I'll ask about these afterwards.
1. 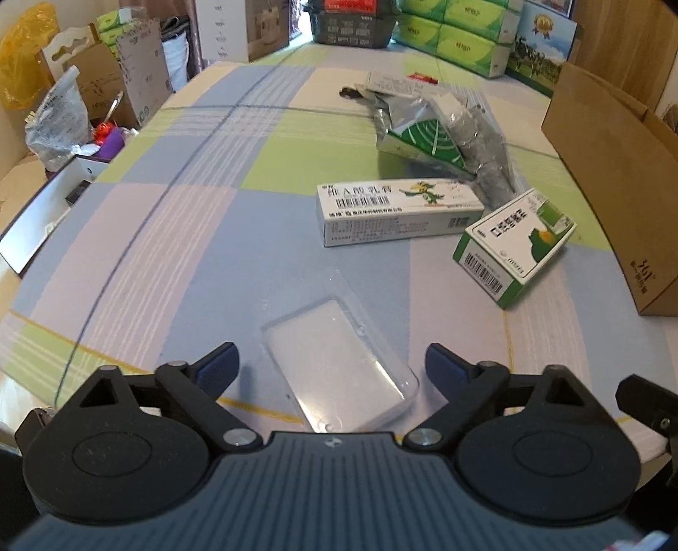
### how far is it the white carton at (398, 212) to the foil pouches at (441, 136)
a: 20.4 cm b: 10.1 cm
b

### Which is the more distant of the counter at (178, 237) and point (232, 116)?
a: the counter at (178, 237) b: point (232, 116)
b

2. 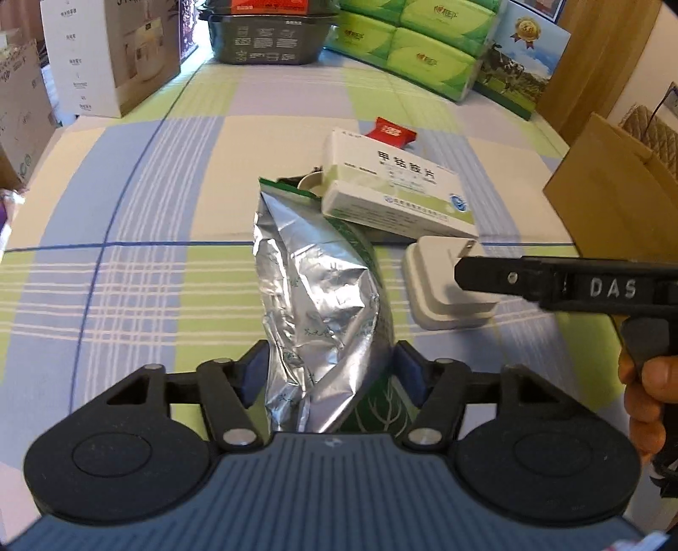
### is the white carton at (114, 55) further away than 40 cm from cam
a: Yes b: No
b

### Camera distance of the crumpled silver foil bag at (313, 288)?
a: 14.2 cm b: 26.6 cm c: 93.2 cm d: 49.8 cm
a

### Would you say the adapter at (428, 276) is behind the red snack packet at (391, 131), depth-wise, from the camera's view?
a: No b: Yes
a

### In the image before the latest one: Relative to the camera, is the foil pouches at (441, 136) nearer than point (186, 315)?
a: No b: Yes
a

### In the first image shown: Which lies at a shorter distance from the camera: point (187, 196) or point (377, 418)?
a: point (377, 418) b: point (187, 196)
a

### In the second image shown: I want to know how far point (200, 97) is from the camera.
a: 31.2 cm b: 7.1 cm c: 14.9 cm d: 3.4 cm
a

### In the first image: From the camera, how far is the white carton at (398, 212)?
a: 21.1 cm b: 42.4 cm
a

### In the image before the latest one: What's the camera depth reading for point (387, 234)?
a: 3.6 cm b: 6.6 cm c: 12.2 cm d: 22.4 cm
d

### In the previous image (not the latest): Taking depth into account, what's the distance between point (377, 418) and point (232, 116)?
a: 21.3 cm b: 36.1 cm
b

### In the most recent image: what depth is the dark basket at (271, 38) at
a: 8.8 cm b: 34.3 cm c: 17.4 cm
b

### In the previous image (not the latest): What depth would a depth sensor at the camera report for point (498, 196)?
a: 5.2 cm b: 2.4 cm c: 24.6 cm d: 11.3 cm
c

